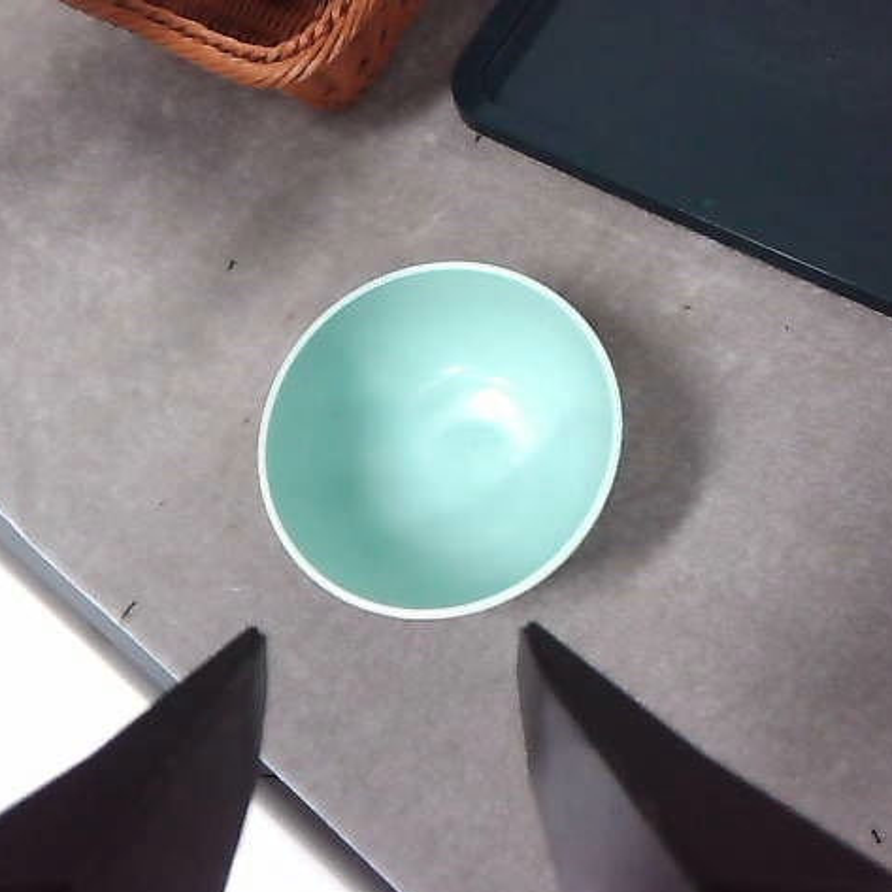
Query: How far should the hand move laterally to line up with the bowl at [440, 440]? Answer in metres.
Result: right 0.020
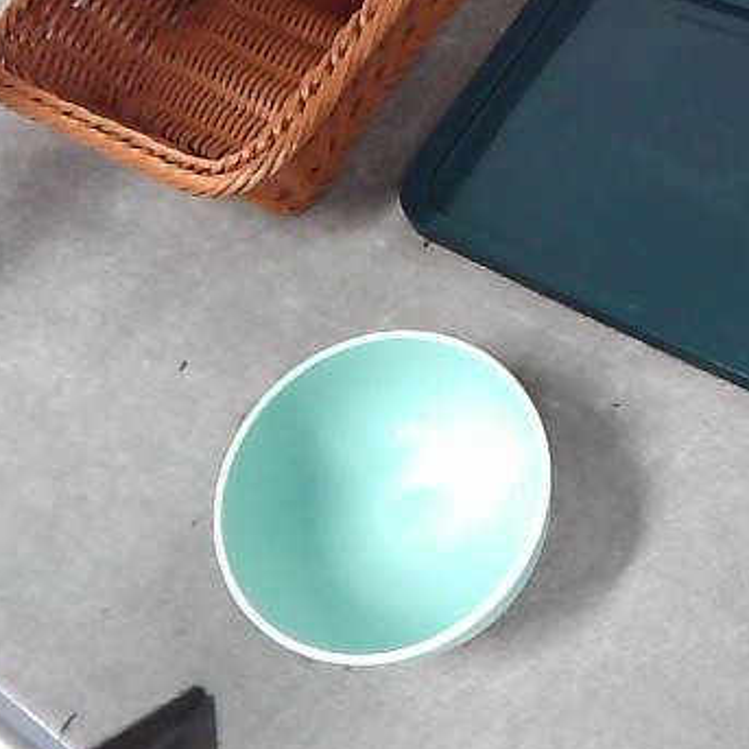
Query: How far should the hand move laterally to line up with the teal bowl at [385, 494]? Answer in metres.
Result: left 0.041
